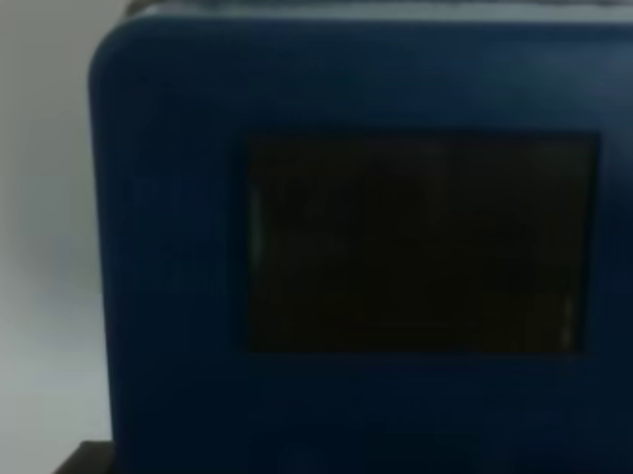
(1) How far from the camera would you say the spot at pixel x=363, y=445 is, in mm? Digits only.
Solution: 102
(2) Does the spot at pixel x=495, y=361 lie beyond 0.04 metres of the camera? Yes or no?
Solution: Yes
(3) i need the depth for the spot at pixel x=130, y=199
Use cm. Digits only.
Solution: 9.7
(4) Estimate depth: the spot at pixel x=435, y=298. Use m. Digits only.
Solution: 0.098
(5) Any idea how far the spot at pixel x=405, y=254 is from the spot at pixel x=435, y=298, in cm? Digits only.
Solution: 0.5
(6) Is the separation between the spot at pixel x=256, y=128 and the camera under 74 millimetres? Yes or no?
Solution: No
